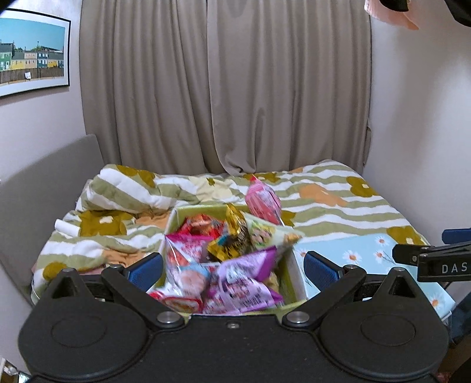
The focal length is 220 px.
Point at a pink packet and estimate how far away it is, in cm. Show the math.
Location: (264, 204)
Endpoints: (246, 192), (281, 207)
Apparent size = √((281 - 246)² + (207 - 192)²) = 38 px
Real size ≈ 8.1 cm
Depth = focal length × real size / apparent size = 220 × 8.1 / 38 = 46.9 cm
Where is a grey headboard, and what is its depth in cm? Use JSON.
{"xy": [58, 173], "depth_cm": 91.0}
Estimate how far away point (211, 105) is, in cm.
126.7
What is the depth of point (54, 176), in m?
0.875
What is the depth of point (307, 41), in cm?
112.5
